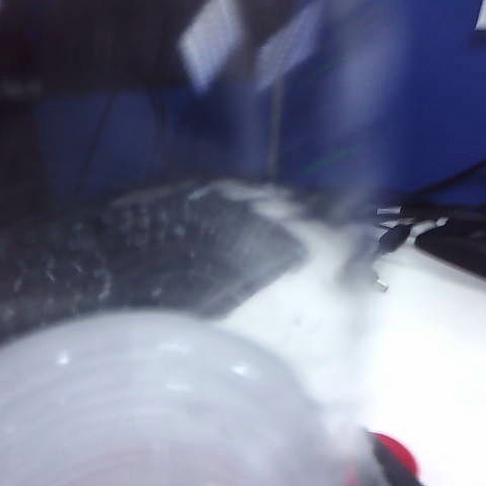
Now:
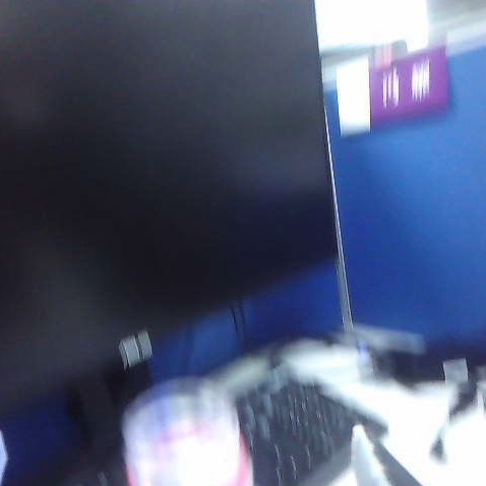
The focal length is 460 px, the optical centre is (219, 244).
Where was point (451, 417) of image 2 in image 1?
[377, 251]
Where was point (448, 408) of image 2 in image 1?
[375, 243]
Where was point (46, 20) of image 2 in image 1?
out of view
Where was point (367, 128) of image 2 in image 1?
out of view
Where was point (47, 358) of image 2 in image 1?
out of view
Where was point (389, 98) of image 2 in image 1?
out of view
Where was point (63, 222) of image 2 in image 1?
out of view
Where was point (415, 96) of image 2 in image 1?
out of view
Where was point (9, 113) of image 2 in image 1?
out of view
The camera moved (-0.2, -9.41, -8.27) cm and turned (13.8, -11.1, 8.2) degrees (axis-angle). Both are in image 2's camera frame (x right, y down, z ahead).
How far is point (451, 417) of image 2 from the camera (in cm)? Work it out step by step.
Match in image 1: (377, 251)
Lens distortion: small
Corrected for the turn = (377, 251) rotated by (-13.8, 11.1, -8.2) degrees = (500, 338)
Parallax in y = 338 - 417 = -79 px
Pixels from centre = 338 - 244 = 94 px
Depth = (focal length * move down - pixels from centre * move ahead) / parallax = (460 * (-9.41) - 94 * (-8.27)) / (-79) = (-4328.6 - (-777.38)) / (-79) = -3551.22 / (-79) = 45.0 cm
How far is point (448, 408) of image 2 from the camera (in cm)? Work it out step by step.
Match in image 1: (375, 243)
Lens distortion: small
Corrected for the turn = (375, 243) rotated by (-13.8, 11.1, -8.2) degrees = (495, 329)
Parallax in y = 329 - 408 = -79 px
Pixels from centre = 329 - 244 = 85 px
Depth = (focal length * move down - pixels from centre * move ahead) / parallax = (460 * (-9.41) - 85 * (-8.27)) / (-79) = (-4328.6 - (-702.95)) / (-79) = -3625.65 / (-79) = 45.9 cm
